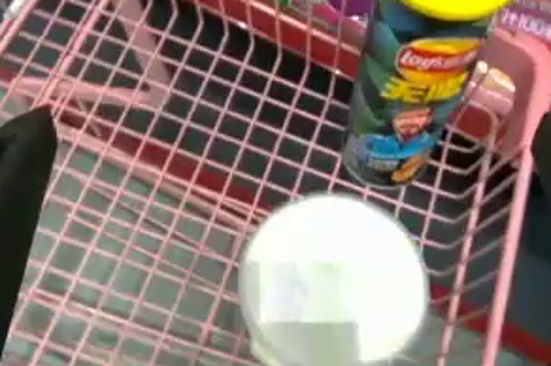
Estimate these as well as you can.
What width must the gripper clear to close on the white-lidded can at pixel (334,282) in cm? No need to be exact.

7cm

